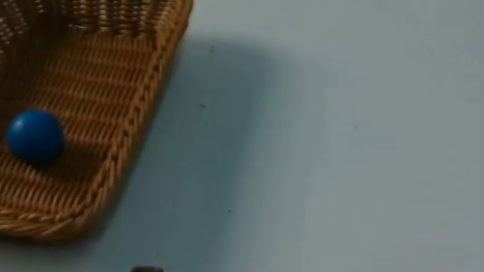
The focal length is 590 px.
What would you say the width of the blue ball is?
The physical width of the blue ball comes out to 1.7 inches.
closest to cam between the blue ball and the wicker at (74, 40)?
Of the wicker at (74, 40) and the blue ball, the one nearer the lens is the blue ball.
